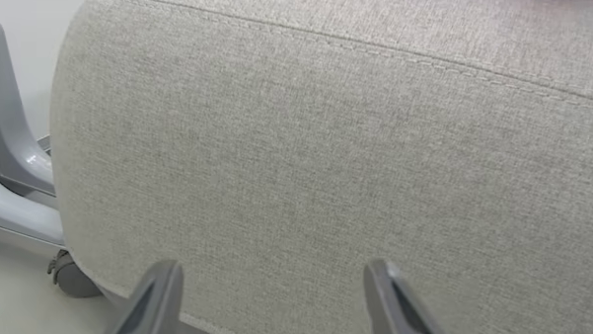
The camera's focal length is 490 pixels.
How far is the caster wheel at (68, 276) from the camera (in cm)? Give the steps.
True size ≈ 5.4 cm
Edge pixels: (53, 259), (86, 297)
Size in the image = √((86 - 53)² + (297 - 259)²) = 50 px
Depth = focal length × true size / size in the image = 490 × 5.4 / 50 = 52.9 cm
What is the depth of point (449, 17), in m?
0.243
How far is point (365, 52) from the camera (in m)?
0.241
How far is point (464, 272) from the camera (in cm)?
24.8
